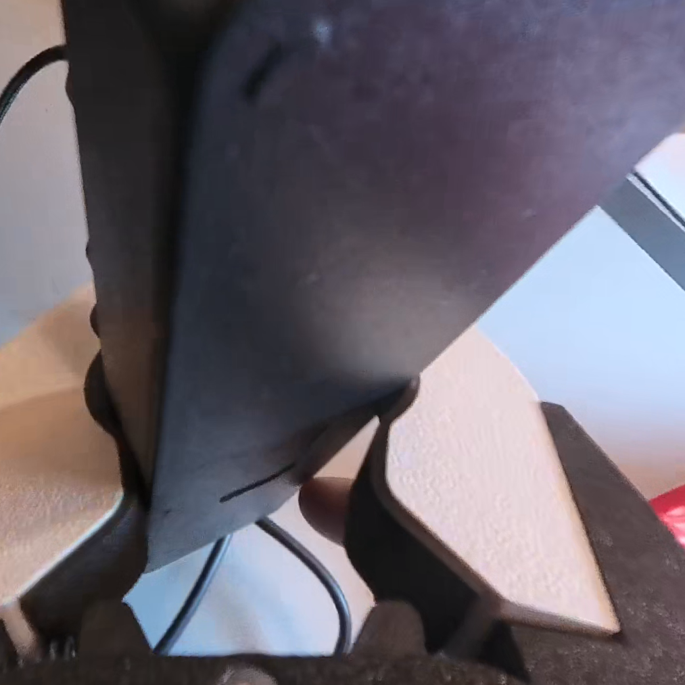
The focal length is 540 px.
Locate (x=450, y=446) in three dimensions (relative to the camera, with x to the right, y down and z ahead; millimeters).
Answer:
(15, 15, 86)

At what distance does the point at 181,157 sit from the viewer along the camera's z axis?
33mm

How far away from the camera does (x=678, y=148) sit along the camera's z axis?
1.596ft

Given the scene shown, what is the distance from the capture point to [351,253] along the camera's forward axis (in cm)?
5.0

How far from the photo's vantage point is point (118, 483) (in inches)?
2.82

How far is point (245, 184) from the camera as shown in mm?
36

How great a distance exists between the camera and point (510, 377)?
102mm

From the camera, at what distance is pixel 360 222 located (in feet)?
0.153

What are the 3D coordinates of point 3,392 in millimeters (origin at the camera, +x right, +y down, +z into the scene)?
(-57, 8, 83)

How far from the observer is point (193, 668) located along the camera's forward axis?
0.051 meters

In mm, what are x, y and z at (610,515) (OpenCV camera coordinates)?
(33, 22, 79)

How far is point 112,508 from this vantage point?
0.225ft
